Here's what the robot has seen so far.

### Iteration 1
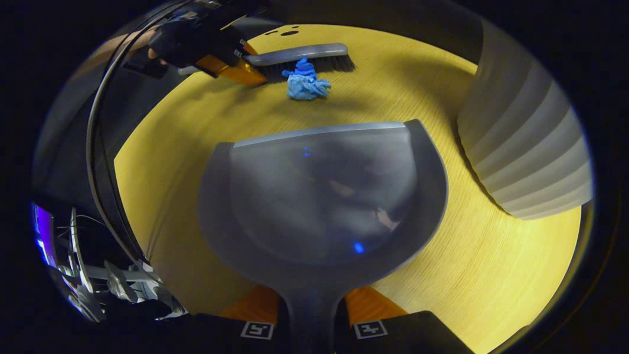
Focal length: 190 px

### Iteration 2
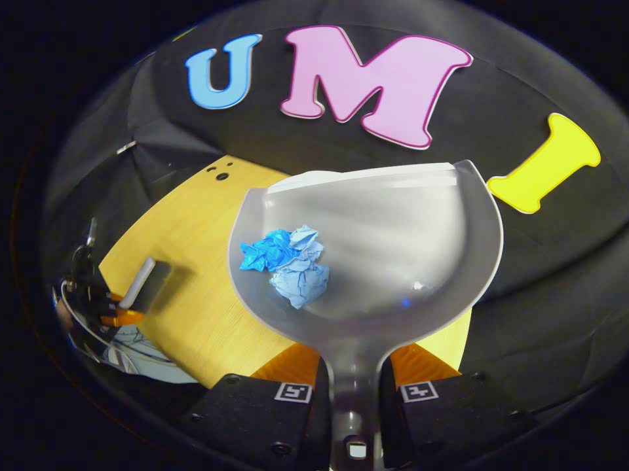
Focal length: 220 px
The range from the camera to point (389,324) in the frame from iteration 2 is 12 cm.
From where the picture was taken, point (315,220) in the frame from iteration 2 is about 17 cm away.
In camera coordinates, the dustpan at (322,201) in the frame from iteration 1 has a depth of 15 cm.
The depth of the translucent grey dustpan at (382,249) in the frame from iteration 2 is 15 cm.
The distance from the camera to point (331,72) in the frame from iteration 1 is 23 cm.
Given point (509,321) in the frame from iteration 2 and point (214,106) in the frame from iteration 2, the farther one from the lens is point (214,106) in the frame from iteration 2.
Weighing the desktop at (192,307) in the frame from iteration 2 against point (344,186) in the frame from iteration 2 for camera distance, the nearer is point (344,186) in the frame from iteration 2.
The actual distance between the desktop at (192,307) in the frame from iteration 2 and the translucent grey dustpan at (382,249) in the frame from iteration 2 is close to 48 cm.
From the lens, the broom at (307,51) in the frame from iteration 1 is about 19 cm away.
